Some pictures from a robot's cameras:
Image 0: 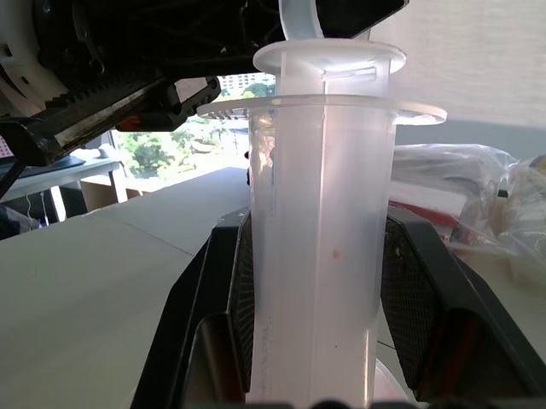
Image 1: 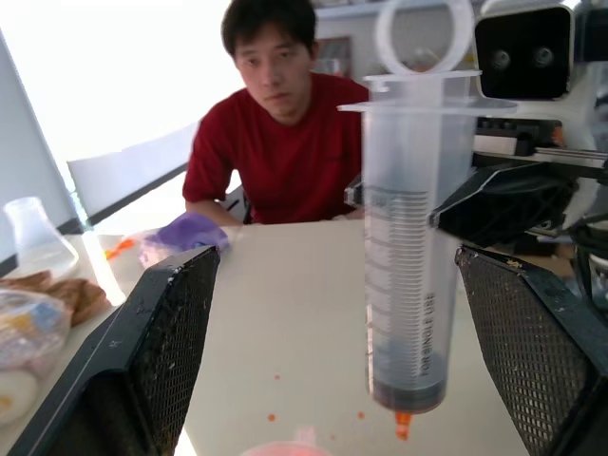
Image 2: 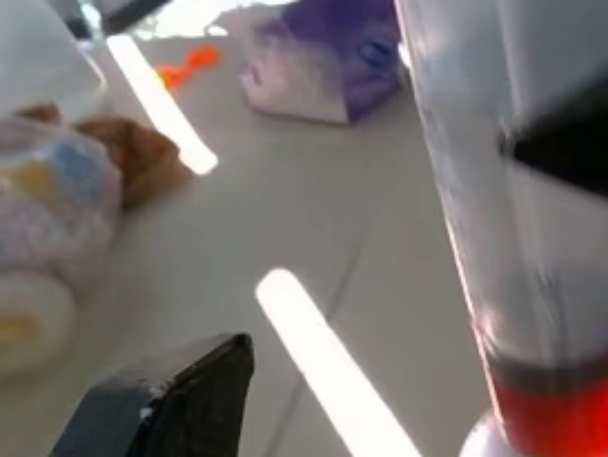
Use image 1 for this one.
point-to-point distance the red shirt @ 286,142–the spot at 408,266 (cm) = 82.1
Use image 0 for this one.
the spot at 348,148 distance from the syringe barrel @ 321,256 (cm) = 2.5
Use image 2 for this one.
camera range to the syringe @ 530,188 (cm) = 15.0
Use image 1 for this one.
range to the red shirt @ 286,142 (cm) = 92.6
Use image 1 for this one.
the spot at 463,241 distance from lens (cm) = 13.4
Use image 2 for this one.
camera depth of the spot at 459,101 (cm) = 14.5
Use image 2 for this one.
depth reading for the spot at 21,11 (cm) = 69.5
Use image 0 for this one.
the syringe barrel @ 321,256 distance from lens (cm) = 7.9
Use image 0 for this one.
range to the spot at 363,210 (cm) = 7.7
